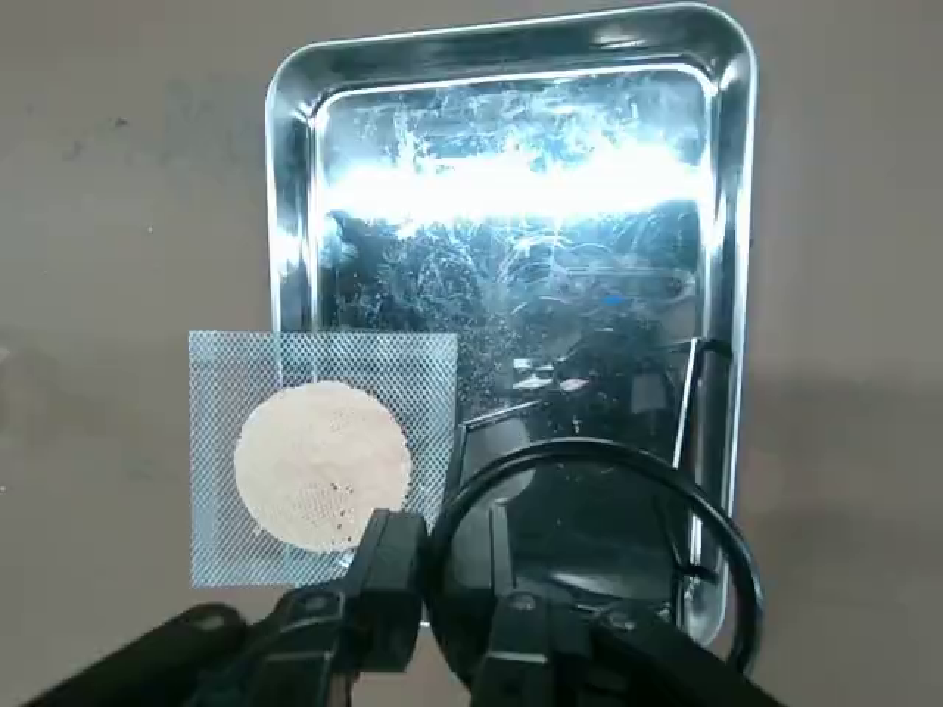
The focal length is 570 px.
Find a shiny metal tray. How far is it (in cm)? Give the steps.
Location: (525, 187)
Edges: (270, 236), (745, 257)
Size in pixels = sqrt((745 - 270)^2 + (257 - 236)^2) = 475 px
Real size ≈ 20.4 cm
Distance = focal length * real size / size in pixels = 570 * 20.4 / 475 = 24.5 cm
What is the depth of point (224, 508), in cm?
27.0
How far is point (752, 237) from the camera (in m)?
0.230
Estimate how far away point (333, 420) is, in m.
0.267
